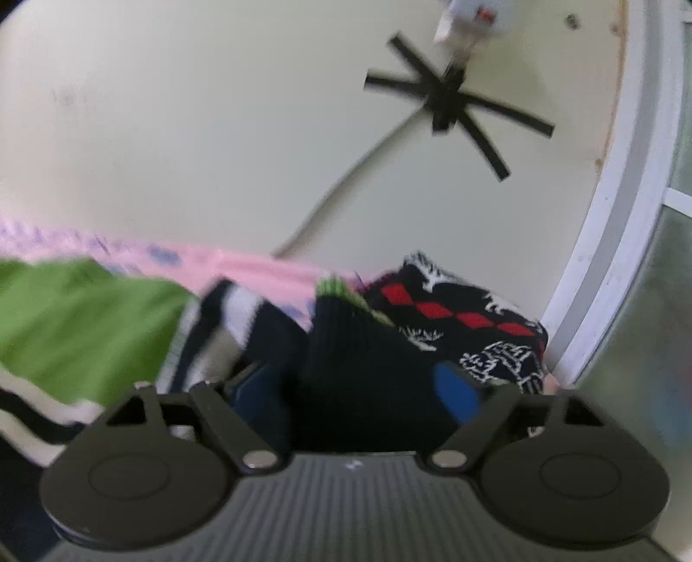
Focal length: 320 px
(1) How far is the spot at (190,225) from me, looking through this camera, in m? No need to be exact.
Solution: It's about 0.31 metres away.
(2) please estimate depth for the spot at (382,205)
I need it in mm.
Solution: Close to 307 millimetres.
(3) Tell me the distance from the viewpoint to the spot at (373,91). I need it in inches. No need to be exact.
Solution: It's 10 inches away.
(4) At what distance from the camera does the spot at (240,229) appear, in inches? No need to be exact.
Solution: Estimated at 12 inches.
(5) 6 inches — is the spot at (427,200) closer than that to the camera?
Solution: No
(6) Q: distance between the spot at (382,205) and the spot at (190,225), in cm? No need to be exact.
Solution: The distance is about 21 centimetres.
